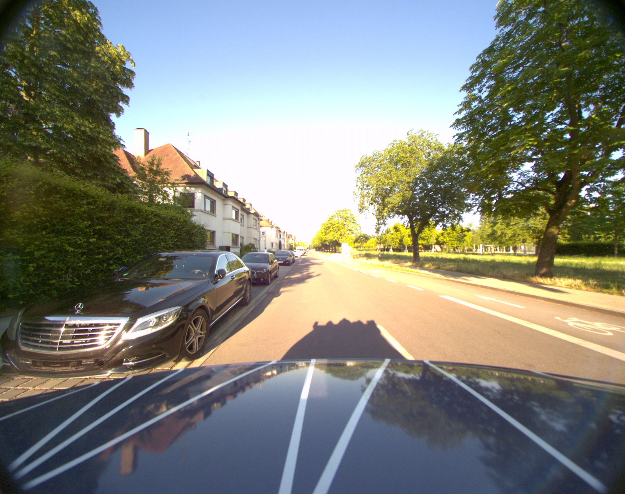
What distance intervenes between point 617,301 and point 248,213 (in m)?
32.5

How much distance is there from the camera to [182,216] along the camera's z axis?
12255mm

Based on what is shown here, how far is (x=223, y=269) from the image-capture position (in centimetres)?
478

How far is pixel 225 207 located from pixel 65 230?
18933 mm

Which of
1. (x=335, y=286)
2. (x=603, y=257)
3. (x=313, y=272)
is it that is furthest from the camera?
(x=603, y=257)

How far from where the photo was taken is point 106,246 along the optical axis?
6278mm

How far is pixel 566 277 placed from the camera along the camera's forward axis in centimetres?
1003

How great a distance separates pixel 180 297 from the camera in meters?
3.28

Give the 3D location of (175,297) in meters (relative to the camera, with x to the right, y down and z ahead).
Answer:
(-2.07, 0.72, 3.29)

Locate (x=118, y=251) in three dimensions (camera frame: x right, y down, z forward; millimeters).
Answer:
(-5939, 76, 6694)

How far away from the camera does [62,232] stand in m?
5.11

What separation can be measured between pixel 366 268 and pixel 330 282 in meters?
7.75

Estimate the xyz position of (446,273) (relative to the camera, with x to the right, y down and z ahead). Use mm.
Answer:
(7513, 1372, 12442)

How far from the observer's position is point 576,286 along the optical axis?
7.25m

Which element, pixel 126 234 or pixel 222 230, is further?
pixel 222 230

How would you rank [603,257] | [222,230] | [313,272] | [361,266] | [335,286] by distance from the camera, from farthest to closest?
[603,257]
[222,230]
[361,266]
[313,272]
[335,286]

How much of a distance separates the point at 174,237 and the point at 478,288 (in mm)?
12294

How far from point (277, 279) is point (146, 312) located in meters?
9.34

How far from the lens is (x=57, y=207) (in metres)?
4.91

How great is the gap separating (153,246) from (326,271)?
10.7 metres

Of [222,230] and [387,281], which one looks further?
[222,230]

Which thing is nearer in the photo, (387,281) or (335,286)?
(335,286)

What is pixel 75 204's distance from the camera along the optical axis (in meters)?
5.34
